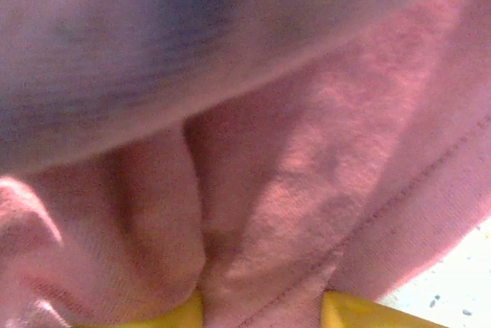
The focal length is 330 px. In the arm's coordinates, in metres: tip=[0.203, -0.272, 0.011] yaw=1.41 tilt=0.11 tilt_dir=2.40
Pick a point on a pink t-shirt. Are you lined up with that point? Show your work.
Pink t-shirt: pixel (324, 169)
Where the gripper would land: (260, 308)
Offset right in the picture: about 0.016 m
Offset up in the picture: about 0.039 m
Picture right, in the arm's axes = (cos(yaw), sin(yaw)) = (cos(1.41), sin(1.41)) = (0.160, 0.987)
Picture up, in the arm's axes = (-sin(yaw), cos(yaw)) = (-0.987, 0.160)
Move = offset right * picture right + offset up * picture up = 0.016 * (0.160, 0.987) + 0.039 * (-0.987, 0.160) = (-0.036, 0.022) m
Goal = tip + move = (0.203, -0.272) + (-0.036, 0.022) = (0.167, -0.250) m
Length of the move = sqrt((-0.036)^2 + 0.022^2) = 0.042 m
Lined up (within 0.02 m)? 0.042 >= 0.02, so no
